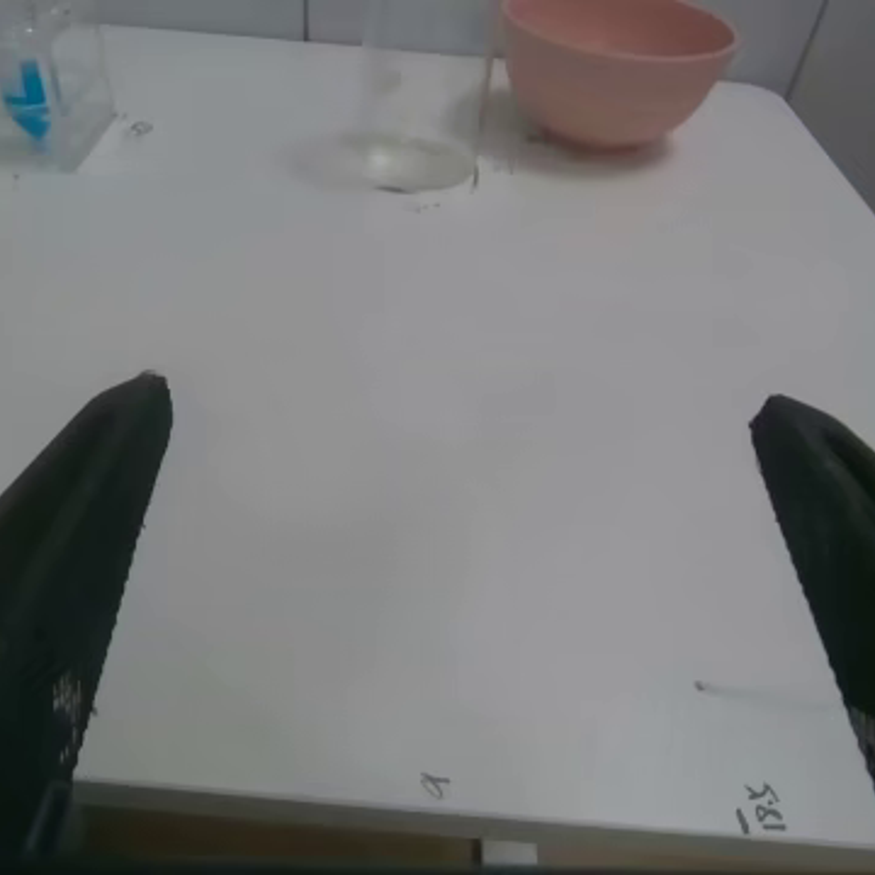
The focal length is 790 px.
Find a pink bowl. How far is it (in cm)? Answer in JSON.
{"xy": [621, 61], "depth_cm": 44.4}
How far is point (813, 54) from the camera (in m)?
0.623
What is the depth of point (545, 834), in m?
0.213
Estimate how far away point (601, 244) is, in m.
0.433
